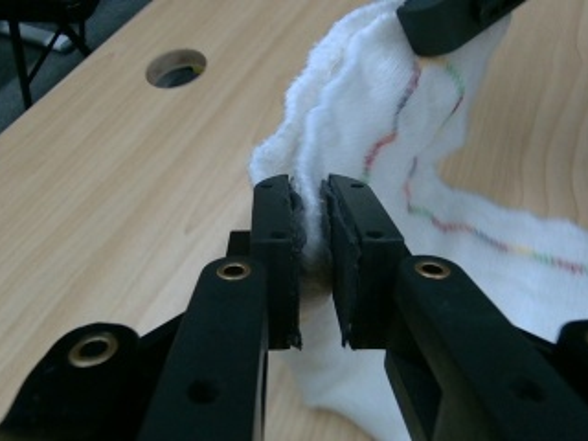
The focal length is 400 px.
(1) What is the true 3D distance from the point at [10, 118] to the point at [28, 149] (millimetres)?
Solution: Approx. 1265 millimetres
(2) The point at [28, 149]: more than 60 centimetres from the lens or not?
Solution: No
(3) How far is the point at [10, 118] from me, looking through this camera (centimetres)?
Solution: Approx. 126.4 centimetres
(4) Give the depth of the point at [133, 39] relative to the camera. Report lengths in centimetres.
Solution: Approx. 34.1 centimetres
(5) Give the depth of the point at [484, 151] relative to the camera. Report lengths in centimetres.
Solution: Approx. 24.4 centimetres
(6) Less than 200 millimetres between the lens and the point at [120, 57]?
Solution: No
